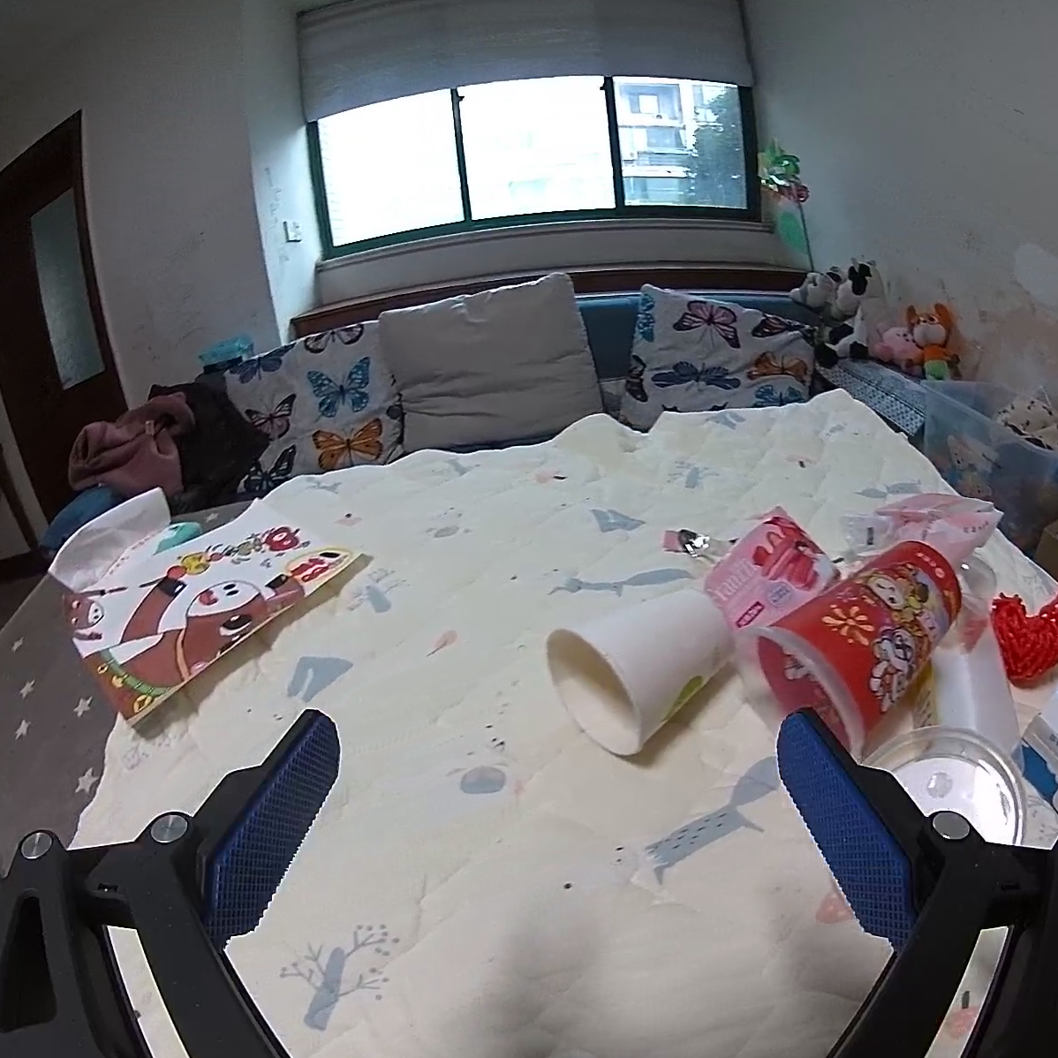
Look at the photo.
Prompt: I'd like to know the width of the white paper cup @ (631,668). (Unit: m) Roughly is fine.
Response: 0.06 m

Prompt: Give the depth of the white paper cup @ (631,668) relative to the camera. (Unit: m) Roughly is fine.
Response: 0.25 m

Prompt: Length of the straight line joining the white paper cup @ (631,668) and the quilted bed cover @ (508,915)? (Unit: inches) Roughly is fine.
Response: 5 in

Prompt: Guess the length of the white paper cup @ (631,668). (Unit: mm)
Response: 99 mm

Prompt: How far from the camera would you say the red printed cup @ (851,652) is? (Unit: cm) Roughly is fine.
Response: 21 cm

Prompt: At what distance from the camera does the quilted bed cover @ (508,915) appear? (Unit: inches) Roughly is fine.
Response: 8 in

